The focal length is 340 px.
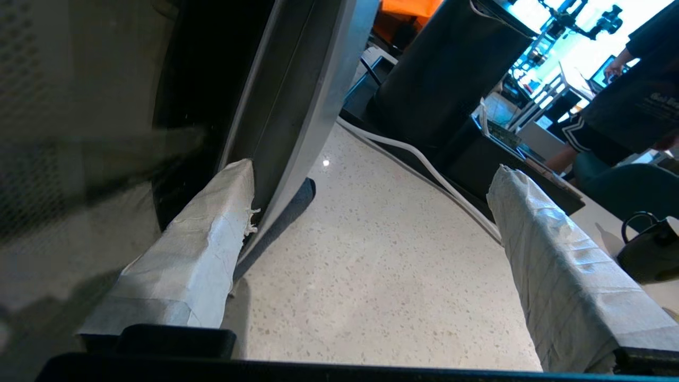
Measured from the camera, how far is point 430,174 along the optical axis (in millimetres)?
488

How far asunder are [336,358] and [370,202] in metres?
0.187

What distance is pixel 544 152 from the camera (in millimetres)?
2127

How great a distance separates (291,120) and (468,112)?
0.387 m

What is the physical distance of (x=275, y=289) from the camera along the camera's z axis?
279 mm

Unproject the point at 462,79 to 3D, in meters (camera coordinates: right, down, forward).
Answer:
(0.151, -0.137, 0.423)

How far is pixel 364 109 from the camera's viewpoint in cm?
51.3

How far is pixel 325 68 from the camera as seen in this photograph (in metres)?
0.115

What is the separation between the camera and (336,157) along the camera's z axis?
43.0 cm

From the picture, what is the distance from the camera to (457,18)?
39.1cm

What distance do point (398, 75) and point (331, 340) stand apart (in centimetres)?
35.0

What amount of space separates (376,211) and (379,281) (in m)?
0.092

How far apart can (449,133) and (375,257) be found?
0.735 ft

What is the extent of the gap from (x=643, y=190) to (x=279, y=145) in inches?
66.33

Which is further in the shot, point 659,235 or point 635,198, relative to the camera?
point 635,198

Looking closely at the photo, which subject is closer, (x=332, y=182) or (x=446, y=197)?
(x=332, y=182)

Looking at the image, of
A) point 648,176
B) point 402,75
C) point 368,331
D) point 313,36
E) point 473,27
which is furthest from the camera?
point 648,176

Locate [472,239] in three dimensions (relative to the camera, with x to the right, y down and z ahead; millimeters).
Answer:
(171, 64, 444)

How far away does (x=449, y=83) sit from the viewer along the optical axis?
43.1 cm

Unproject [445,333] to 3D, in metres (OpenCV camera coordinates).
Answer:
(0.102, 0.139, 0.329)

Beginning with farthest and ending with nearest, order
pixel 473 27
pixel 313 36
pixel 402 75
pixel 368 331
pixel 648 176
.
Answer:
1. pixel 648 176
2. pixel 402 75
3. pixel 473 27
4. pixel 368 331
5. pixel 313 36

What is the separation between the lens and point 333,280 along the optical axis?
1.017 ft

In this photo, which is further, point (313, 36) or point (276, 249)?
point (276, 249)
